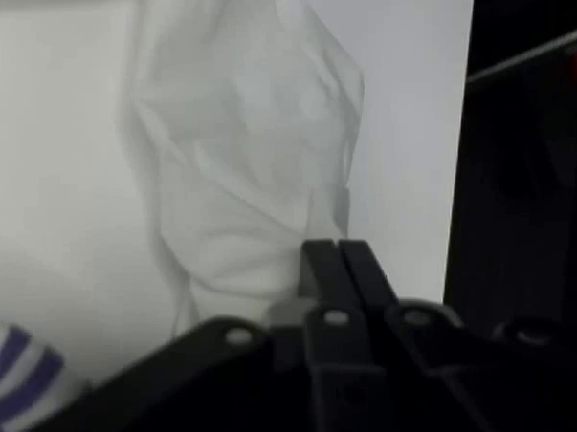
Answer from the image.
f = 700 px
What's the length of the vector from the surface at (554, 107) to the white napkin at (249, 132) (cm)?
Just about 140.8cm.
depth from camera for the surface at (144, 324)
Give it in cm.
Close to 18.7cm.
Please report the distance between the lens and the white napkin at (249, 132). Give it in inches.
7.3in, roughly.
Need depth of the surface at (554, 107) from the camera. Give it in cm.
Around 147.2cm.
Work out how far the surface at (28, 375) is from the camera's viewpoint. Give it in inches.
Looks like 5.8in.
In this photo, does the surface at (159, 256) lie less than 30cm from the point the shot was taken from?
yep
